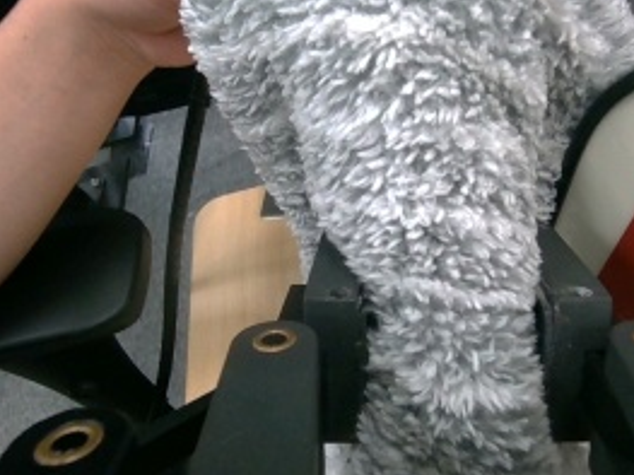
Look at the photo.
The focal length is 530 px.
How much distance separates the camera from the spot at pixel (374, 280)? about 80 mm
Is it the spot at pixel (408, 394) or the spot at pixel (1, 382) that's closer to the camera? the spot at pixel (408, 394)
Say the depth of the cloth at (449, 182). about 74 mm
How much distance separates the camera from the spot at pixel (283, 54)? about 81 mm
